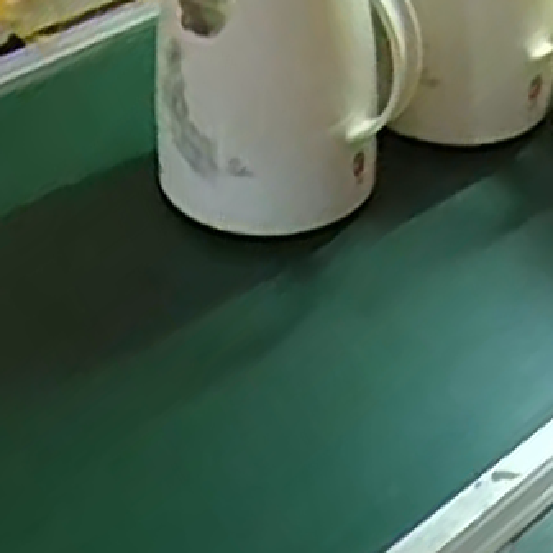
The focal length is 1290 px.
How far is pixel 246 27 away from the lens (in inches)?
30.52

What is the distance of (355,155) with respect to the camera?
847mm

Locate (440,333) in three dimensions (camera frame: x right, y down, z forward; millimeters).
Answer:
(125, 44, 975)

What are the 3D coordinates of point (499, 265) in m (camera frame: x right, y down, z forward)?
(0.170, -0.009, 0.975)

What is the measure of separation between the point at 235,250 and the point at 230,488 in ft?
0.637

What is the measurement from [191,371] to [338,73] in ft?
0.923

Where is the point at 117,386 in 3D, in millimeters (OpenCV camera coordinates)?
(-122, 84, 988)

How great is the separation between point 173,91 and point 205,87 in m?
0.028

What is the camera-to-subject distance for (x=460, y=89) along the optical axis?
3.006ft

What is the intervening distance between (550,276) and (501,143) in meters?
0.111

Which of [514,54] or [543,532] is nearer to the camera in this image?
[543,532]

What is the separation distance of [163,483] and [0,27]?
368mm

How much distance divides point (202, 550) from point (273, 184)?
1.092ft

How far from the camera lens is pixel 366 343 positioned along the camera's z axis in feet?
3.143

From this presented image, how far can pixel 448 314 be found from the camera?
974mm

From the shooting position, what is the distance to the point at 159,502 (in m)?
1.008

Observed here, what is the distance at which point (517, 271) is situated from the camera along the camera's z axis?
0.978 meters

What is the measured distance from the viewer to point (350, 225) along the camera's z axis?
0.936m

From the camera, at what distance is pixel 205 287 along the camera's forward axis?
96.1 centimetres
